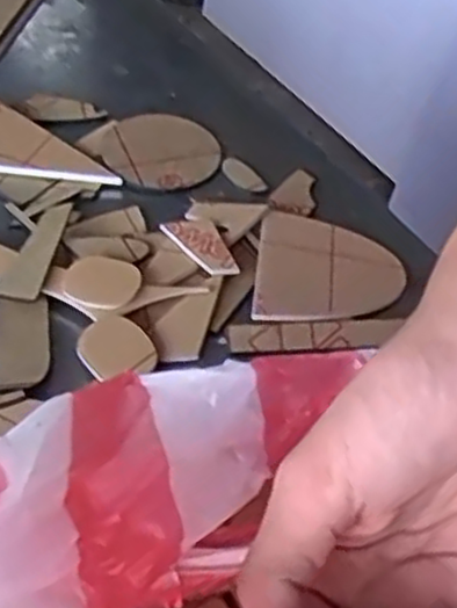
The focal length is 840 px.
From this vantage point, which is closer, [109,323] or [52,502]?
[52,502]

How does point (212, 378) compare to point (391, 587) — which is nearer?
point (391, 587)

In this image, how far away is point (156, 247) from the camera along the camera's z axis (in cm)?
43.9

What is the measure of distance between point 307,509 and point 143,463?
0.080 metres

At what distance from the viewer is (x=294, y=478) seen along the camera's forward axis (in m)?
0.225

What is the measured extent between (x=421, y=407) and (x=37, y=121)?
373mm

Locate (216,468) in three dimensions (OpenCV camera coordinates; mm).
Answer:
(-4, 57, 294)

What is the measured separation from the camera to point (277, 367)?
294mm

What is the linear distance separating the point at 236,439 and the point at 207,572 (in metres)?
0.046

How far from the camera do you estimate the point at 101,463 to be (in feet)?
0.905

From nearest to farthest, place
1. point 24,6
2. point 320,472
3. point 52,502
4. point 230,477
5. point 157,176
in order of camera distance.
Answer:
1. point 320,472
2. point 52,502
3. point 230,477
4. point 157,176
5. point 24,6

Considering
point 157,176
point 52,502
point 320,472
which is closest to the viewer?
point 320,472

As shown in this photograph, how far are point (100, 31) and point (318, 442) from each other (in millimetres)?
514

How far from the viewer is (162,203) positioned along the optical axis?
1.559 feet

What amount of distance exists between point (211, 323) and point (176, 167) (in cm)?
12.5

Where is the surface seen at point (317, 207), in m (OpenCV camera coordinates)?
(0.051, -0.055, 0.479)

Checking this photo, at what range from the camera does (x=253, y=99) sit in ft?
6.400

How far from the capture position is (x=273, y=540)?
22.1cm

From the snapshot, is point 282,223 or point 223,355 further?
point 282,223

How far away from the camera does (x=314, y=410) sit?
0.303m

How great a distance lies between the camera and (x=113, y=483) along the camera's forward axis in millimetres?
278

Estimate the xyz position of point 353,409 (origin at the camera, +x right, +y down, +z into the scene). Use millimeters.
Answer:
(34, 28, 228)

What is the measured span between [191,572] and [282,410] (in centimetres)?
6.4
